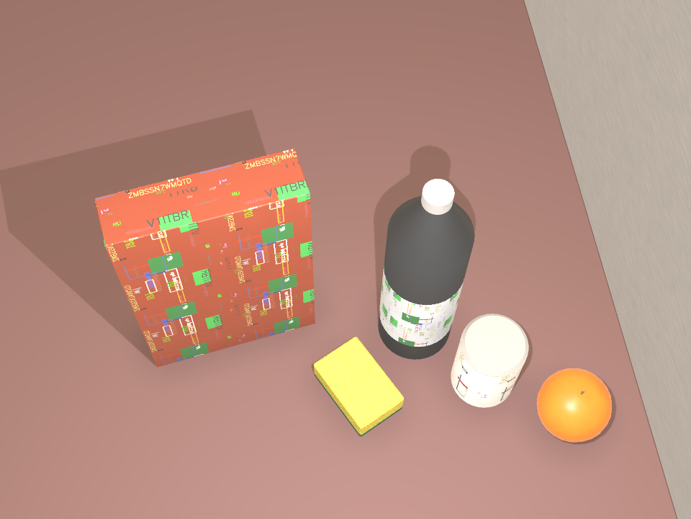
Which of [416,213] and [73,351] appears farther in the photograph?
[73,351]

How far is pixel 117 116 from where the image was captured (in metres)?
1.336

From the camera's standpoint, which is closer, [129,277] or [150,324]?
[129,277]

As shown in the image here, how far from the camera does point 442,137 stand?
132.6cm

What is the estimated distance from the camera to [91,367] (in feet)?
3.835

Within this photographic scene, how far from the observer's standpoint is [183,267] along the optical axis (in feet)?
3.210

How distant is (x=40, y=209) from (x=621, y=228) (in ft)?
3.444

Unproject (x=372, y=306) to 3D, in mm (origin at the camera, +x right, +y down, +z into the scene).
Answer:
(33, 58, 1210)

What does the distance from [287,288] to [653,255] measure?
0.828 metres

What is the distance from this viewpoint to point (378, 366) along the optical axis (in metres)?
1.139

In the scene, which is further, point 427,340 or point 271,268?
point 427,340

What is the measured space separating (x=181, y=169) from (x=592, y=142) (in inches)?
36.63

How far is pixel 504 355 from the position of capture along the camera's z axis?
106.4 centimetres

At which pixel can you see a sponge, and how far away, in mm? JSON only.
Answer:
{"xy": [358, 386], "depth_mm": 1127}

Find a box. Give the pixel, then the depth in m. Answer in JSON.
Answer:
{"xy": [214, 255], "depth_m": 0.976}

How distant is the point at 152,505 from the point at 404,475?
28.2 cm

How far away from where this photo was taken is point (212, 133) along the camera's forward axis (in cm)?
132.4

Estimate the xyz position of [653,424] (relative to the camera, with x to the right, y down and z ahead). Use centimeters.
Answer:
(55.3, 29.7, 177.1)

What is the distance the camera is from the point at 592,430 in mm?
1083
